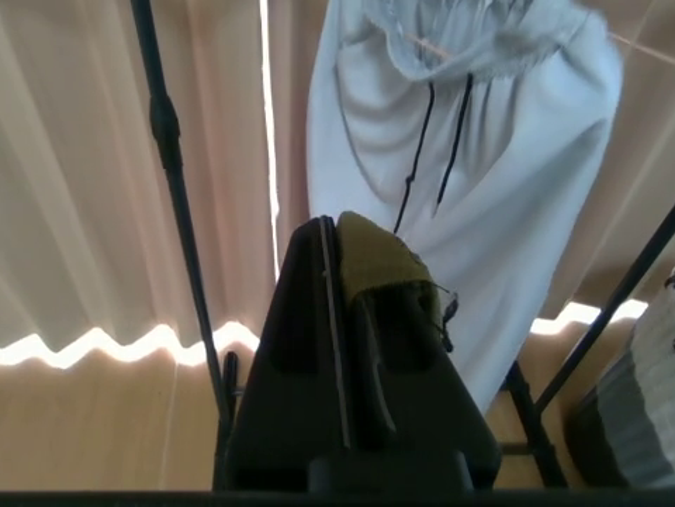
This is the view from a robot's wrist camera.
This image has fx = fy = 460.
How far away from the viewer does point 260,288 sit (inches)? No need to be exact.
Depth: 44 inches.
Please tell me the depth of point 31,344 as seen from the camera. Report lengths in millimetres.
Estimated at 1184 millimetres.
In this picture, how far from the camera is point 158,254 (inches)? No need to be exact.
40 inches, roughly.
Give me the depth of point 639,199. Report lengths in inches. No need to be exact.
That's 43 inches.
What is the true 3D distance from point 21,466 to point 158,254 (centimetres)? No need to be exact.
It comes to 59 centimetres.
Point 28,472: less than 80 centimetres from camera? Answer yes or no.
no
